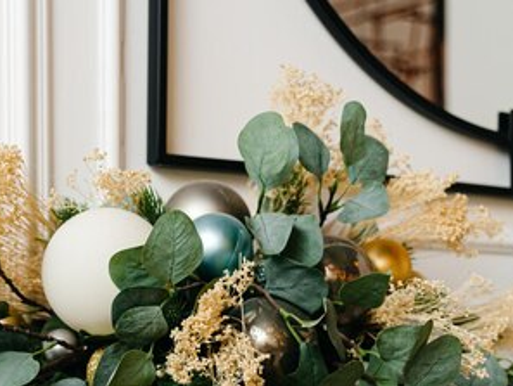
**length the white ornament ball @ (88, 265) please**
10 centimetres

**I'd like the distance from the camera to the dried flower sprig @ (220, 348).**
120 centimetres

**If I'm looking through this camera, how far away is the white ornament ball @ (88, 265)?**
121 centimetres

